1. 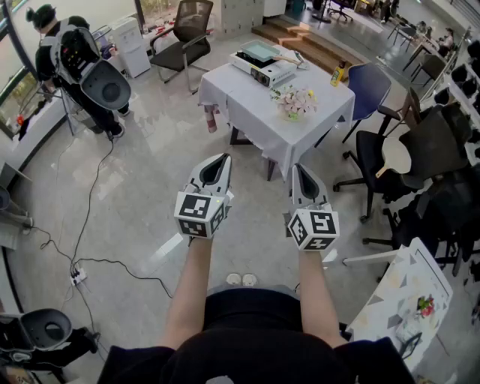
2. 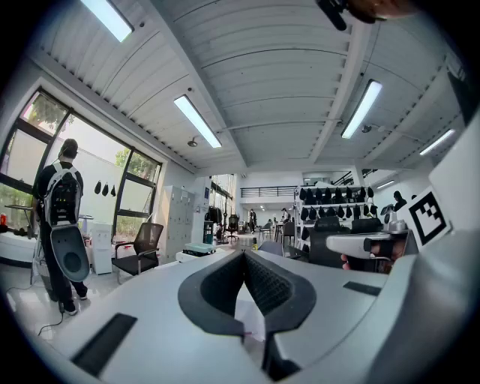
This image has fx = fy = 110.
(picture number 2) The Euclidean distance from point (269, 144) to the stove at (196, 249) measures 2.61 m.
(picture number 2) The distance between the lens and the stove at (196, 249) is 0.80 m.
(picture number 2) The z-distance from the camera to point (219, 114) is 1.56 m.
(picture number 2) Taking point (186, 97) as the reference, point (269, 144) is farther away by 1.46 m.
